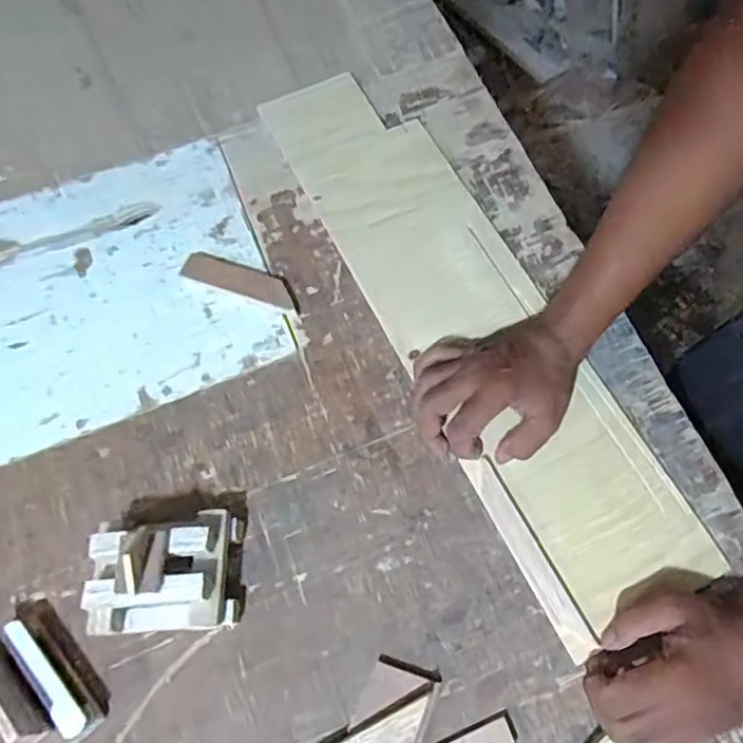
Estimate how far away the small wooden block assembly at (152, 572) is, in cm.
47.2
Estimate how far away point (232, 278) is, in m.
0.595
